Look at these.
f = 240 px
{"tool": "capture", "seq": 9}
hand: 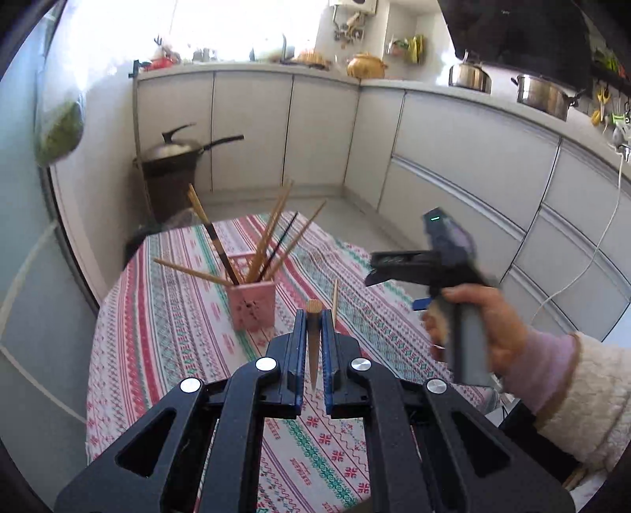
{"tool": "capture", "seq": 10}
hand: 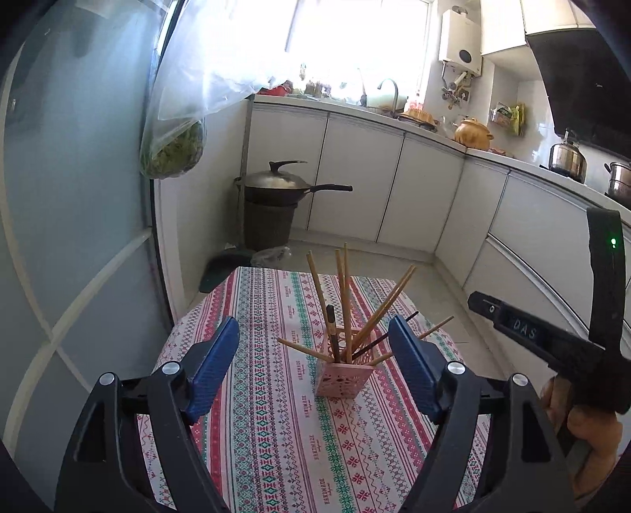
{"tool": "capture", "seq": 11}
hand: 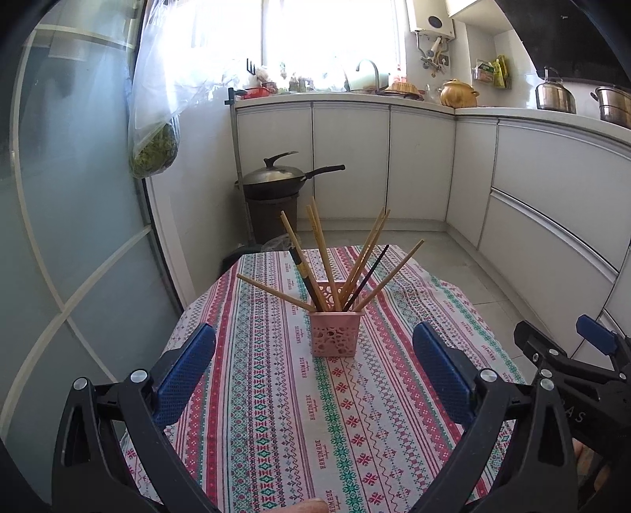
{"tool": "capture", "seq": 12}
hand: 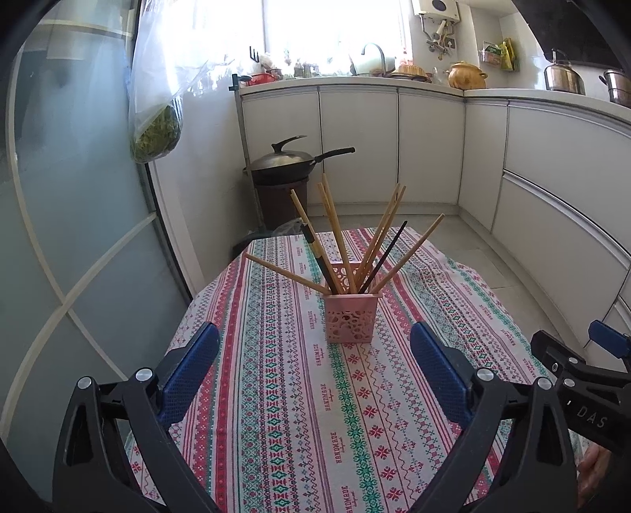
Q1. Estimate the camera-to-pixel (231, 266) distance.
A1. 22.4 in

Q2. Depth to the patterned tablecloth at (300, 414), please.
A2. 9.9 in

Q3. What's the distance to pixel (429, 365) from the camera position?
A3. 3.5 in

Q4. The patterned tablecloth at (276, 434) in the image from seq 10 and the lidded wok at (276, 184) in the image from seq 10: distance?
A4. 33.6 in

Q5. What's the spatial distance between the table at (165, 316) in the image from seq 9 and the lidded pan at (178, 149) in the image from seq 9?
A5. 29.0 in

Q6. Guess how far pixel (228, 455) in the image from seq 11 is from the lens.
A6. 8.3 in

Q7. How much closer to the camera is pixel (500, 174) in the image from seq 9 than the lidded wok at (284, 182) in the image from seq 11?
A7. 15.1 in

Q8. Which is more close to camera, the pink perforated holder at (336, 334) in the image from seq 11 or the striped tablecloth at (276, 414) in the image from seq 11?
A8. The striped tablecloth

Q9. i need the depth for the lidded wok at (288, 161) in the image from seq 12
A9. 36.5 in

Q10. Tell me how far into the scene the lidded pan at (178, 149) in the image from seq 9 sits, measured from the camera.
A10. 30.7 in

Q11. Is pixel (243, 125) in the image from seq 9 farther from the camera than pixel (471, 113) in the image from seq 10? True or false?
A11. False

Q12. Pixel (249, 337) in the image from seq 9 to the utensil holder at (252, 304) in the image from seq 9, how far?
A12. 2.5 in

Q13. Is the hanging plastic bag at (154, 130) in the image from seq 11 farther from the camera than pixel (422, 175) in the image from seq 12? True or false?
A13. False

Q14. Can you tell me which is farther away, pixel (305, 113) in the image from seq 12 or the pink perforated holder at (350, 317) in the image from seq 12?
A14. Pixel (305, 113) in the image from seq 12

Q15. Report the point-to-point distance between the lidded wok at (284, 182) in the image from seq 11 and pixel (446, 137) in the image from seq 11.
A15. 37.0 in

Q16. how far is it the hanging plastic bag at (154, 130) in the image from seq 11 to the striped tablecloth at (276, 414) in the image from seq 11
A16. 16.7 in

